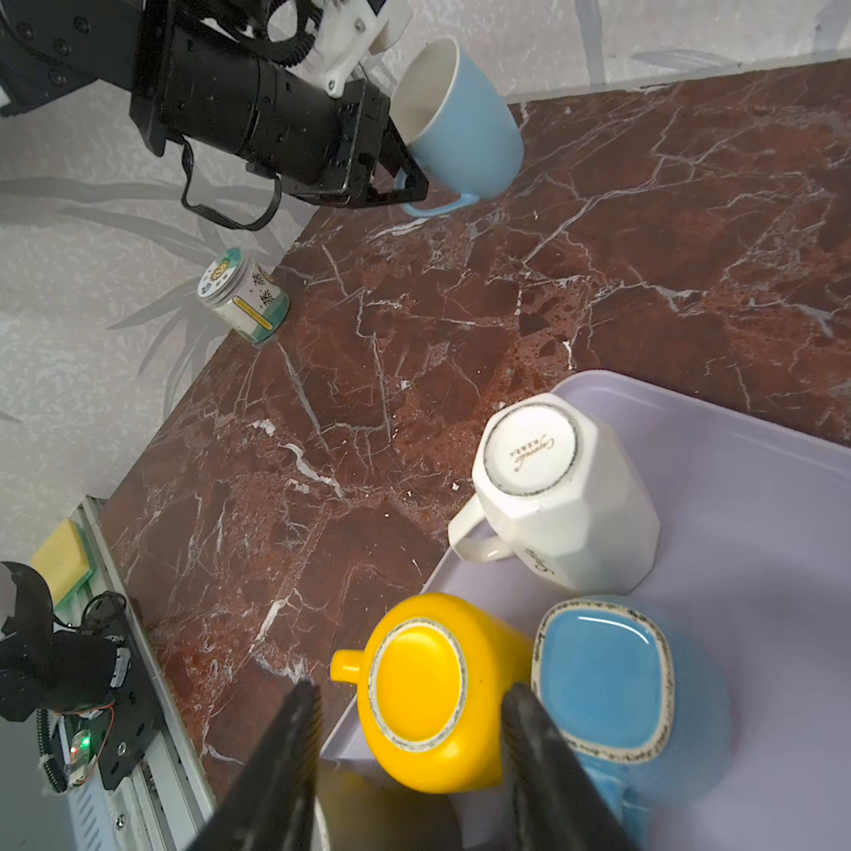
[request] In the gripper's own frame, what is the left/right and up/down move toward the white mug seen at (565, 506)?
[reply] Move the gripper 0.073 meters to the right and 0.036 meters down.
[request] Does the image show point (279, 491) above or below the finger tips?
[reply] Point (279, 491) appears above the finger tips in the image.
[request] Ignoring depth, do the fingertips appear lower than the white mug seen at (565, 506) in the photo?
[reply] Yes.
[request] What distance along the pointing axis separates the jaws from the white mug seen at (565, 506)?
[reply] Approximately 0.111 meters.
